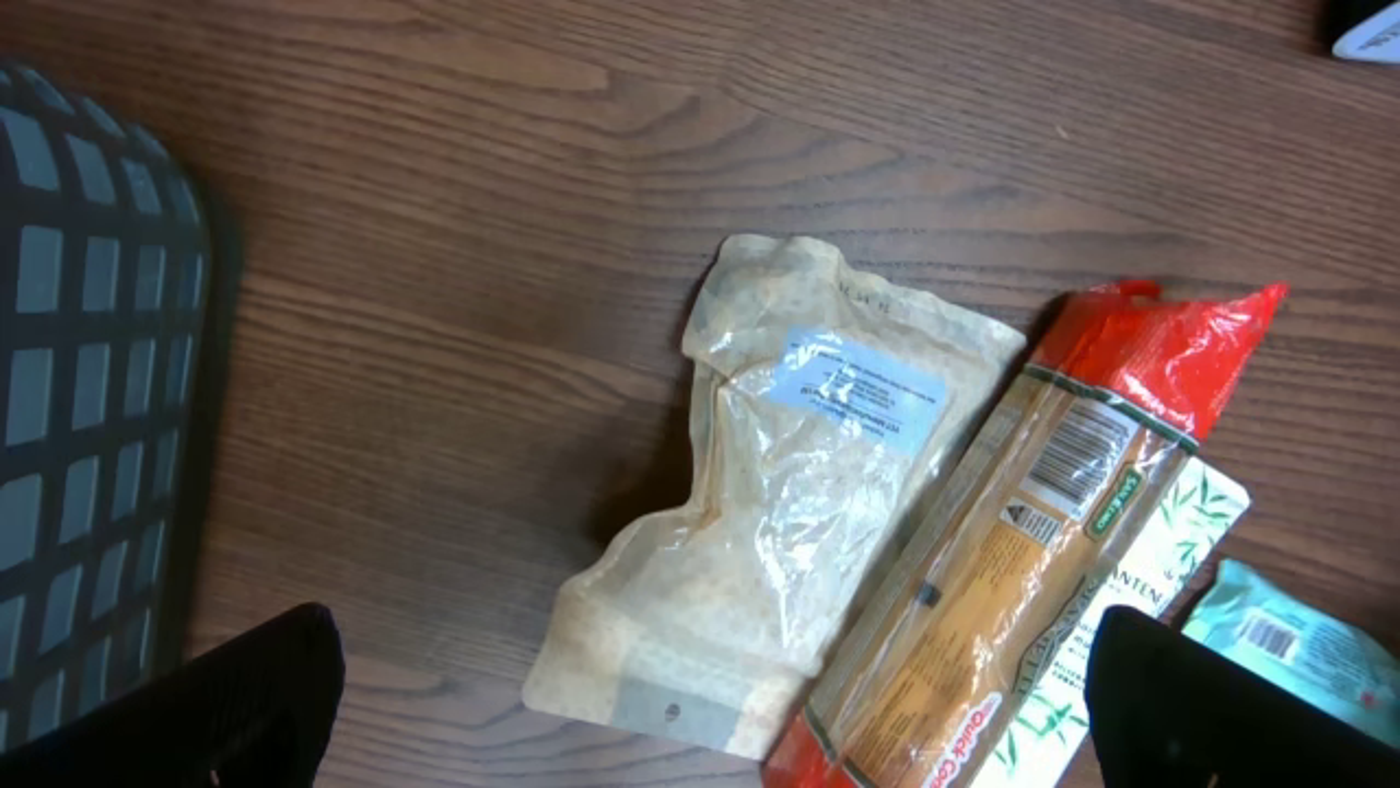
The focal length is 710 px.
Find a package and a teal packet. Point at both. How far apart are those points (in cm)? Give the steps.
Package: at (847, 368), depth ≈ 28.3 cm
Teal packet: at (1315, 655), depth ≈ 33.1 cm
Offset in the image plane ≈ 26.7 cm
Depth offset = 33.1 − 28.3 = 4.8 cm
Total distance = √(offset in the image plane² + depth offset²) = √(26.7² + 4.8²) = 27.1 cm
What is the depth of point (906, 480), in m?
0.303
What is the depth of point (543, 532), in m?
0.325
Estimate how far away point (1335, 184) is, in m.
0.319
